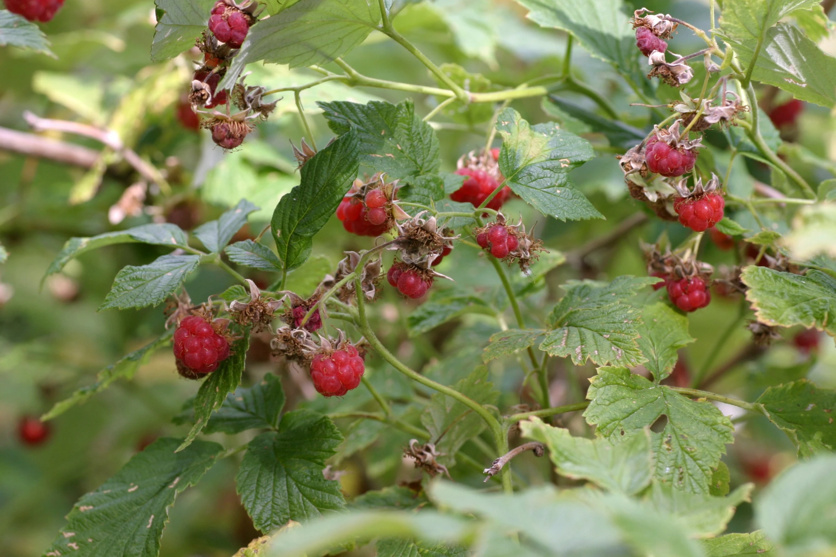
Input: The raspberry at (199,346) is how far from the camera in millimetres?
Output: About 301 millimeters
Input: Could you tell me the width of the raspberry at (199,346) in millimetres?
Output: About 14 millimeters
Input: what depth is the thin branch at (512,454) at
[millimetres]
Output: About 295 millimeters
